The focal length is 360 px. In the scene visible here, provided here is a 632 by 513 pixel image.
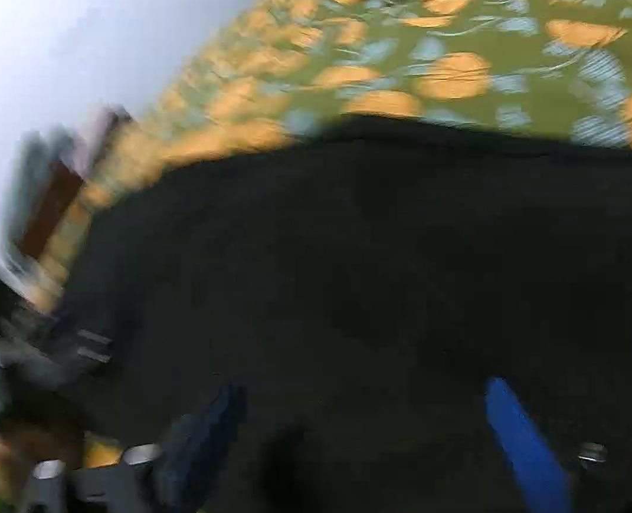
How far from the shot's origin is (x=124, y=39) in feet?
5.288

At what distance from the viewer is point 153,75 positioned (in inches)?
72.05

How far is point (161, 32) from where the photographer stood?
5.702 feet

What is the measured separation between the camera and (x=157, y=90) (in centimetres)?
188.5

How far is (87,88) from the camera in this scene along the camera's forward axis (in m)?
1.596
